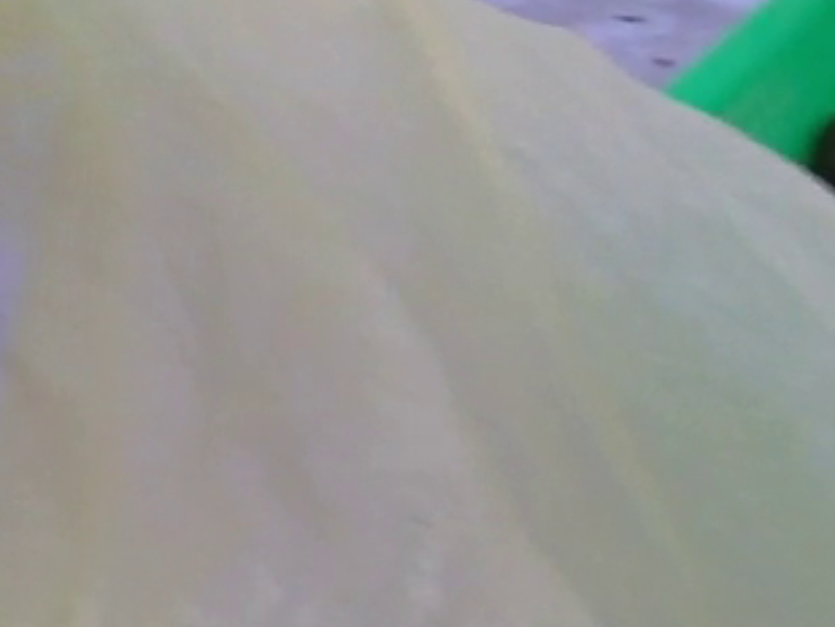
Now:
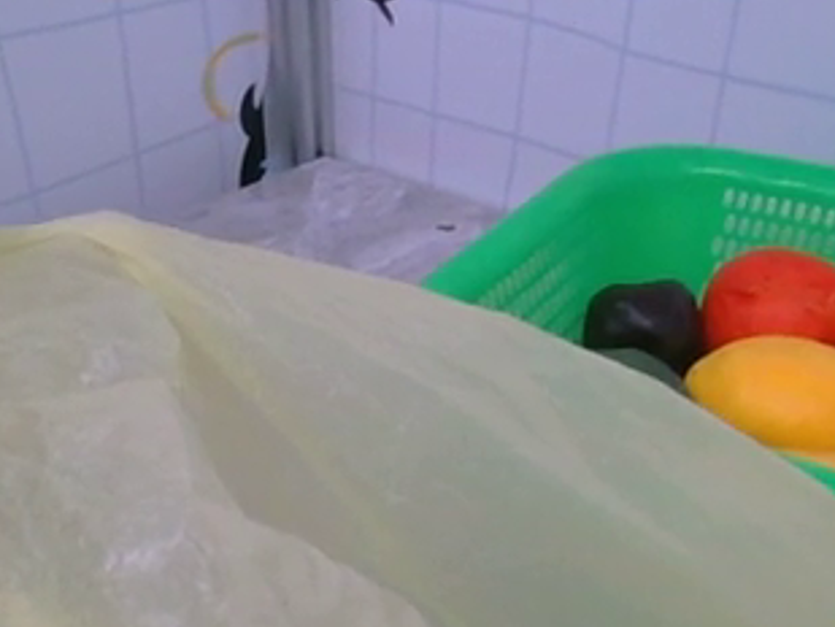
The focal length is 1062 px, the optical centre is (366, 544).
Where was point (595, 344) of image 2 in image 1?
[820, 181]
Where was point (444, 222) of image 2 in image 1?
[625, 12]
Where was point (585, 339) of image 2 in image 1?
[807, 174]
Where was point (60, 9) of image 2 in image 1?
out of view
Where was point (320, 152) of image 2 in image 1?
out of view
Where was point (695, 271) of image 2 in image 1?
out of view
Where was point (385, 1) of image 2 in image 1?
out of view
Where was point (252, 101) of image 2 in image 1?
out of view
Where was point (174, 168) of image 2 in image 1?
out of view
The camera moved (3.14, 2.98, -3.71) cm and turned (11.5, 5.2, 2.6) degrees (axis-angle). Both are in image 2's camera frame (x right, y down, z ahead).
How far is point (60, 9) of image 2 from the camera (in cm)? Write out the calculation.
In image 1: out of view, so can't triangulate
Depth ≈ 67.3 cm
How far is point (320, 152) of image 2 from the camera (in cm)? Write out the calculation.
In image 1: out of view, so can't triangulate
Depth ≈ 85.5 cm
